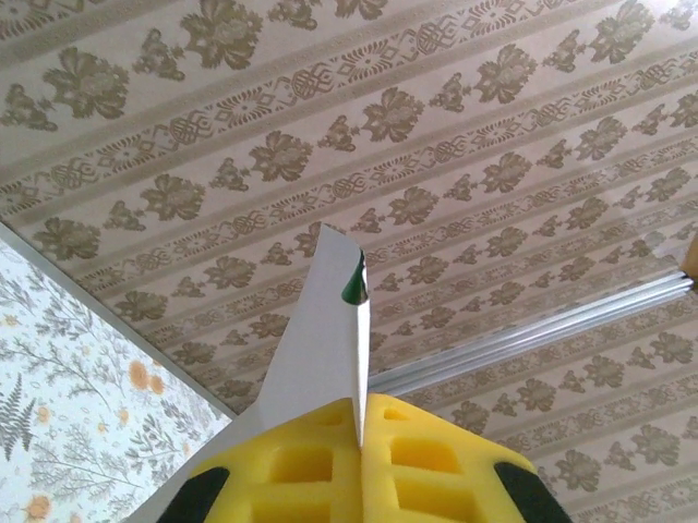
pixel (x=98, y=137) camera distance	42.9 cm
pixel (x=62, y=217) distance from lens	47.9 cm
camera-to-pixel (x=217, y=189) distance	50.3 cm
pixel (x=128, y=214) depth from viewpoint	49.7 cm
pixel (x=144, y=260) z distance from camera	55.0 cm
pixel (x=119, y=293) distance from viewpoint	57.7 cm
